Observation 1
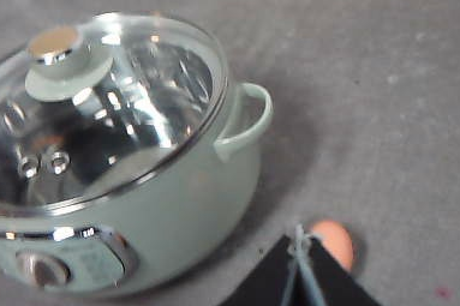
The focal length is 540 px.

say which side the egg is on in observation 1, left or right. Right
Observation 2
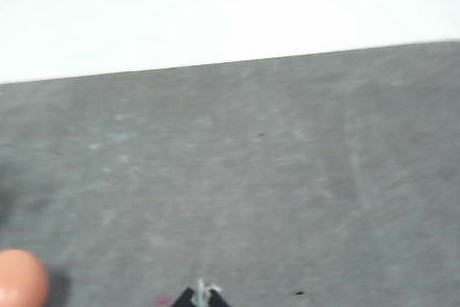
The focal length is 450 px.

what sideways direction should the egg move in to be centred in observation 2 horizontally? Right
